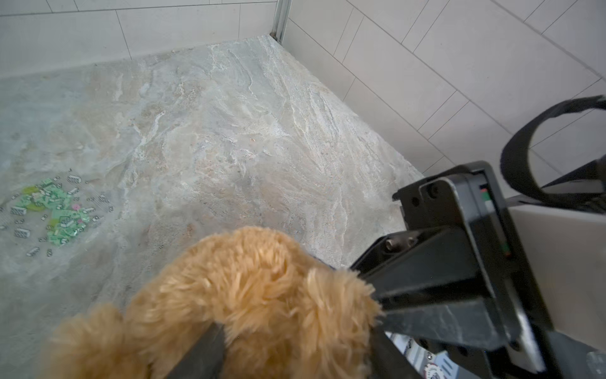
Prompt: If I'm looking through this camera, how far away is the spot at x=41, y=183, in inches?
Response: That's 11.8 in.

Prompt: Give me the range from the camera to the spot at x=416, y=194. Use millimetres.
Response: The depth is 134 mm.

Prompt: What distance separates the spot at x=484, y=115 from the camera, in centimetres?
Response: I'd estimate 50.3 cm.

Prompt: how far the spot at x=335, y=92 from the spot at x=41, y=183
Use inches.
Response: Best guess: 28.3 in.

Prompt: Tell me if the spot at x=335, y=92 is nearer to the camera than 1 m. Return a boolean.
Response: True

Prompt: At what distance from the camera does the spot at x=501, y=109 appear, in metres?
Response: Estimated at 0.480 m.

